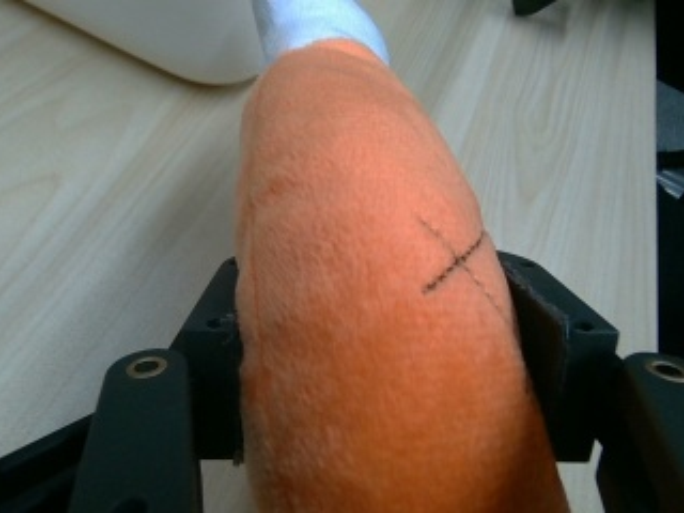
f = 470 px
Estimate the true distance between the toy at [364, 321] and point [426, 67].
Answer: about 21 cm
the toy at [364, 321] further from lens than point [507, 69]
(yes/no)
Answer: no
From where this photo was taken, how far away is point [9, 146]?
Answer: about 16 cm
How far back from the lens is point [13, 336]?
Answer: about 13 cm
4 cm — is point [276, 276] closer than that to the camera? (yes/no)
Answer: no
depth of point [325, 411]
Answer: about 7 cm
